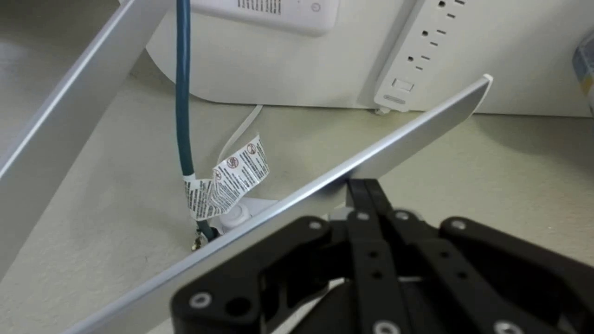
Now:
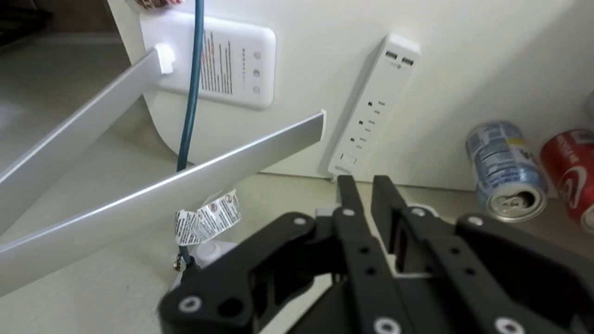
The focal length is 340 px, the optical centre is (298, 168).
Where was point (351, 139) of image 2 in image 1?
[409, 58]
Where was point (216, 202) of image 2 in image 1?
[236, 155]
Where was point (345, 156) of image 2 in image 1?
[398, 81]
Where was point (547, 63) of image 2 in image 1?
out of view
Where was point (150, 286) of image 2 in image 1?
[171, 257]
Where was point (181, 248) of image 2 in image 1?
[199, 223]
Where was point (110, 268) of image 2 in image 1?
[124, 236]
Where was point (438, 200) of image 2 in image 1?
[520, 131]
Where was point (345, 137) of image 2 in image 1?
[401, 55]
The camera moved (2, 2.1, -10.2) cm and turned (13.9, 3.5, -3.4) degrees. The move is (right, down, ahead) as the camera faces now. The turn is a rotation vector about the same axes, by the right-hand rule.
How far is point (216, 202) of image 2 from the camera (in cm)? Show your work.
Match in image 1: (236, 155)
Lens distortion: small
With the camera's turn undone = (236, 155) rotated by (-13.9, -3.5, 3.4) degrees = (211, 234)
Shift in y = 234 − 202 = 32 px
Pixels from centre = 234 − 168 = 66 px
Depth = (focal length × move down − pixels from centre × move ahead) / shift = (340 × 2.1 − 66 × (-10.2)) / 32 = (714 − (-673.2)) / 32 = 1387.2 / 32 = 43.4 cm
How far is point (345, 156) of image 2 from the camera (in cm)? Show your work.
Match in image 1: (398, 81)
Lens distortion: small
With the camera's turn undone = (398, 81) rotated by (-13.9, -3.5, 3.4) degrees = (376, 171)
Shift in x = 376 − 345 = 31 px
Pixels from centre = 376 − 298 = 78 px
Depth = (focal length × move right − pixels from centre × move ahead) / shift = (340 × 2 − 78 × (-10.2)) / 31 = (680 − (-795.6)) / 31 = 1475.6 / 31 = 47.6 cm
